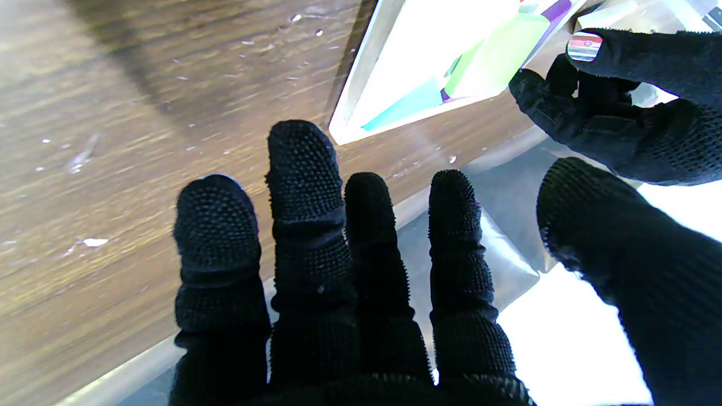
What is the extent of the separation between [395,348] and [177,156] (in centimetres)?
10.7

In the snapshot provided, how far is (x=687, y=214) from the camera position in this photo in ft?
2.250

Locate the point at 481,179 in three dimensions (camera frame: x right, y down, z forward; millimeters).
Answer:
(205, -41, 553)

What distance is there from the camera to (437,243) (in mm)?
114

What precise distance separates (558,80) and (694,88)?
0.081 m

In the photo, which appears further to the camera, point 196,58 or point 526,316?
point 526,316

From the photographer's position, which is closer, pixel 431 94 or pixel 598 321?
pixel 431 94

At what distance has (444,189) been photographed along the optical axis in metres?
0.115

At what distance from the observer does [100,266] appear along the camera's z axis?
0.162 m

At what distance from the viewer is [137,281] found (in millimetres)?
201

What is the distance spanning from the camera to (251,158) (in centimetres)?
15.9

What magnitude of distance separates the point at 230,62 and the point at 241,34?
0.033 feet

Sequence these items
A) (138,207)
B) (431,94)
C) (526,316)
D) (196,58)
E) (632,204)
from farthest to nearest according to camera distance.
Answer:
(526,316), (431,94), (138,207), (196,58), (632,204)

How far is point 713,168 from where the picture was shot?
15.6cm

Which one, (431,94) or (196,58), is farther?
(431,94)

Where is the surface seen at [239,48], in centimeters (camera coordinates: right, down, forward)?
(-3.8, -4.8, 10.2)

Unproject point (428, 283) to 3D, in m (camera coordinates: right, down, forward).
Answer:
(0.097, 0.115, 0.464)

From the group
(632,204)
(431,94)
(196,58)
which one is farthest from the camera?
(431,94)

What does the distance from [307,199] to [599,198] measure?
63mm

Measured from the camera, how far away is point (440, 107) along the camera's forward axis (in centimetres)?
21.3

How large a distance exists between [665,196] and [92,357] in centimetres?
99.9

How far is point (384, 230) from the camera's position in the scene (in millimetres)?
109

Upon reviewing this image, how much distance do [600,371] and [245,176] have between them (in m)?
0.616
